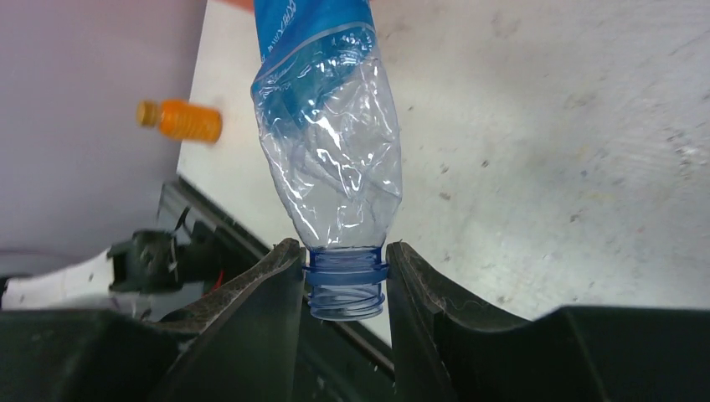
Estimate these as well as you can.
**Can you estimate how far the spot at x=642, y=232 is from the spot at x=432, y=50 (m)? No need to be exact.**
0.22 metres

**What's the depth to the spot at x=479, y=146 (m)? No need to be exact.**
0.30 metres

**Estimate how far from the lens the spot at x=244, y=268 is. Use m. No need to be exact.**
0.53 metres

**How far into the scene is the spot at x=432, y=50, counting from the camera (m)? No need to be exact.**
0.33 metres

